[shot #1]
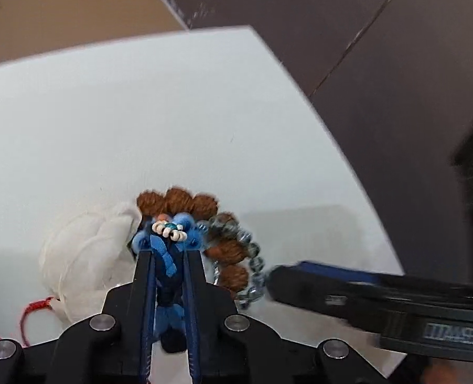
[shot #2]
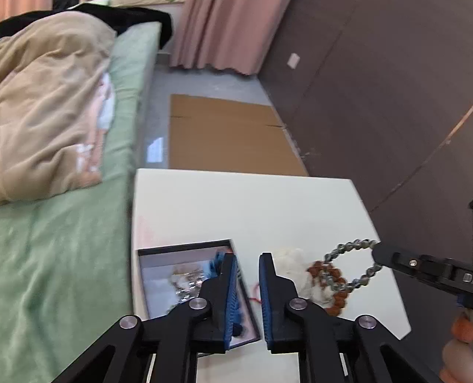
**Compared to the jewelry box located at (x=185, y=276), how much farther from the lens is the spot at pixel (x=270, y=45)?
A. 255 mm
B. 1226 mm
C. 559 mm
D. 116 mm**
B.

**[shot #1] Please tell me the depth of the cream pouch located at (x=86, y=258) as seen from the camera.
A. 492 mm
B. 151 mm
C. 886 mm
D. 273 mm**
B.

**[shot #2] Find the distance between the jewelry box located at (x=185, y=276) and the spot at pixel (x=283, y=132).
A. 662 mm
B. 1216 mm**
B.

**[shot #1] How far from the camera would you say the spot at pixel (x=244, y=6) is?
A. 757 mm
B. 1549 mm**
A.

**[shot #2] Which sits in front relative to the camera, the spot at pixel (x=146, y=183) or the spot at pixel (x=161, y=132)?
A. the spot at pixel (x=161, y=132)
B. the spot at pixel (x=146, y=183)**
B.

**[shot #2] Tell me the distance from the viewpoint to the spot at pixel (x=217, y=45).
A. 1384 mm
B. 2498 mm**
A.

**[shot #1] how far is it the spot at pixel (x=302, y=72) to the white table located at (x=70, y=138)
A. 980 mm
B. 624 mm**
B.

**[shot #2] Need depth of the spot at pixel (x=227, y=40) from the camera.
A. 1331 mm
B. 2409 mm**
A.

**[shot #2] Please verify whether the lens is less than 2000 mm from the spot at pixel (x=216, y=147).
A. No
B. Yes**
B.

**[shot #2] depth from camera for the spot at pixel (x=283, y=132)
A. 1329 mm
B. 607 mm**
A.

